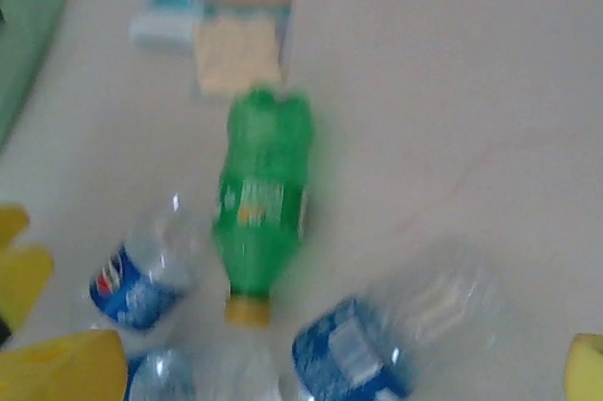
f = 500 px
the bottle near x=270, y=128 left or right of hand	Left
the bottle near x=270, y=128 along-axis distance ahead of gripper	235 mm
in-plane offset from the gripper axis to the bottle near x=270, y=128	49 mm to the left, then 43 mm down
